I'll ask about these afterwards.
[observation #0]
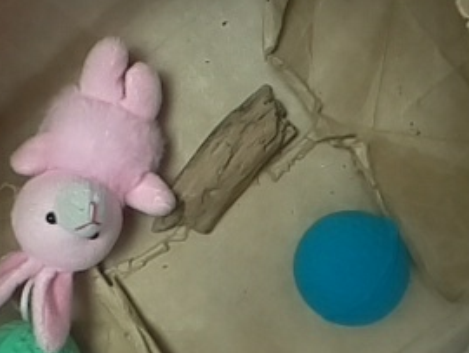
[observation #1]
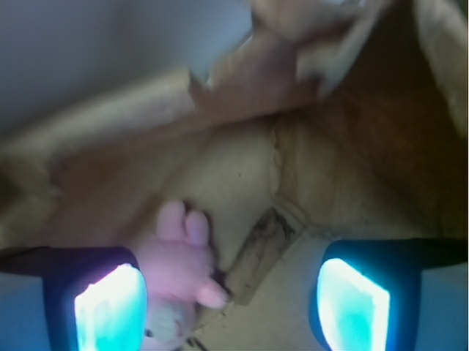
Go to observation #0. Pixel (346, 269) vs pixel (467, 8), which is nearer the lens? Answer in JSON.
{"estimate": "pixel (467, 8)"}
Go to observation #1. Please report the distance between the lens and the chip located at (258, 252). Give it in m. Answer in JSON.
{"estimate_m": 0.134}
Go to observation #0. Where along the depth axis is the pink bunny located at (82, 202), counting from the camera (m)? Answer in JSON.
{"estimate_m": 0.183}
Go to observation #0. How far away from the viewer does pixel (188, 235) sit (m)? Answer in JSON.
{"estimate_m": 0.224}
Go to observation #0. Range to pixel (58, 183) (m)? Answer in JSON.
{"estimate_m": 0.188}
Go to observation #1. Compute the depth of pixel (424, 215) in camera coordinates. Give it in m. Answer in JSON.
{"estimate_m": 0.141}
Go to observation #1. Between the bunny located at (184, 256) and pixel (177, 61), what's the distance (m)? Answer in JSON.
{"estimate_m": 0.119}
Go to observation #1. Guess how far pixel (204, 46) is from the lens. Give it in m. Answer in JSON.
{"estimate_m": 0.151}
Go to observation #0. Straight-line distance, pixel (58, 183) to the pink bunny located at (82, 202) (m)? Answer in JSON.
{"estimate_m": 0.012}
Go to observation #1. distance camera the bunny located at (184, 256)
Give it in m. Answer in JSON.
{"estimate_m": 0.124}
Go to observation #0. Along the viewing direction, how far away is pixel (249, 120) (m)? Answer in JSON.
{"estimate_m": 0.209}
